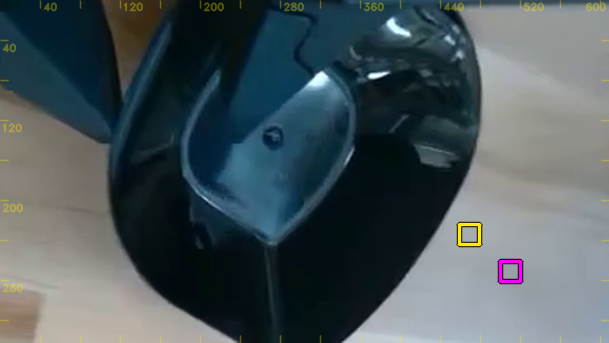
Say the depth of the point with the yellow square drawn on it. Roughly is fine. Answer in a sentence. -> As far as I can tell, the point with the yellow square drawn on it is 7 inches from the camera.
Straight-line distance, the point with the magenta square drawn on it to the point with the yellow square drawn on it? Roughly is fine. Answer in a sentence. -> The actual distance between the point with the magenta square drawn on it and the point with the yellow square drawn on it is close to 1 inch.
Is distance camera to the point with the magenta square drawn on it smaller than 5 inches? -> no
